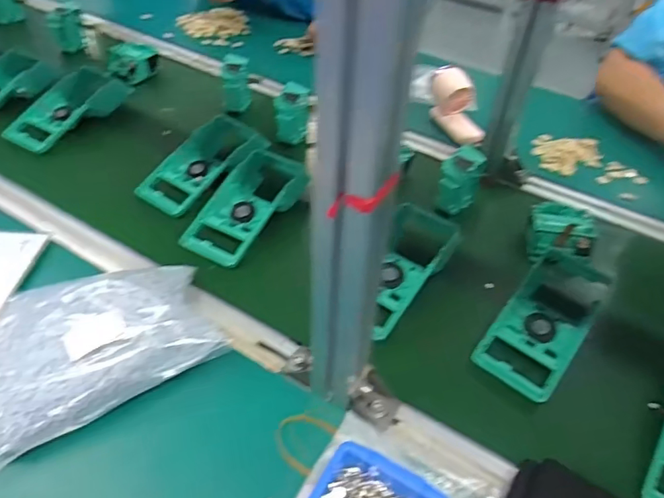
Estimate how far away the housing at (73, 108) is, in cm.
80.7
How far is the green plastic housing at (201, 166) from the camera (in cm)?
71.8
